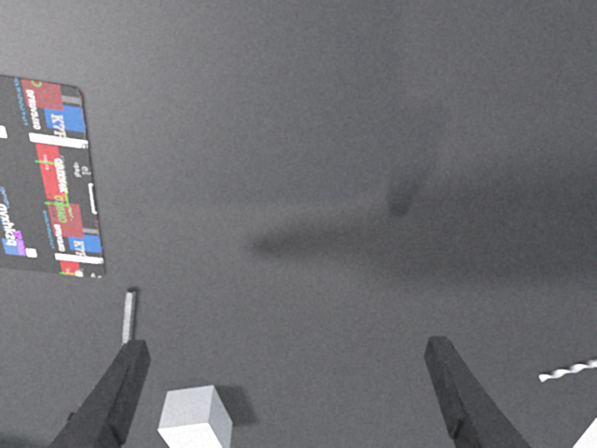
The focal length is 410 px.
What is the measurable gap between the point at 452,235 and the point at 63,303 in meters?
0.181

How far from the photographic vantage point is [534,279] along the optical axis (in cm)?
19.6

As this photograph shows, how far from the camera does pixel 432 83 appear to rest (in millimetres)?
141

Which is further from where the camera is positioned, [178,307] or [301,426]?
[301,426]

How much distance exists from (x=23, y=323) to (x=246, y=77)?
0.165 m

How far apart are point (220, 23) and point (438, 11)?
0.221ft

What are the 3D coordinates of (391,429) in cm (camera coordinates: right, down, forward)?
(6.1, 13.4, 27.1)

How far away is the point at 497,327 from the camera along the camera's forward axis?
215 mm

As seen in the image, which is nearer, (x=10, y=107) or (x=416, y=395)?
(x=10, y=107)

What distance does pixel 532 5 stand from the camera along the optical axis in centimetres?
12.8

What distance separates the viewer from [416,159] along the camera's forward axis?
15.7cm

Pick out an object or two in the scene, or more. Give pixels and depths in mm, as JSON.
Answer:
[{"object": "block", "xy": [195, 419], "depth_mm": 221}, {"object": "card", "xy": [47, 181], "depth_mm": 157}]

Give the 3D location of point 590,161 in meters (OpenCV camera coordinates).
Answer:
(0.113, -0.024, 0.160)

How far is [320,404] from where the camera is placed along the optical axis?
0.251 meters

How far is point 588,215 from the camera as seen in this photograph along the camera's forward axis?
0.175 m

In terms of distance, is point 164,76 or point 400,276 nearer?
point 164,76

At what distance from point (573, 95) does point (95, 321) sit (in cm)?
22.4

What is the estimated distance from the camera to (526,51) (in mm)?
136
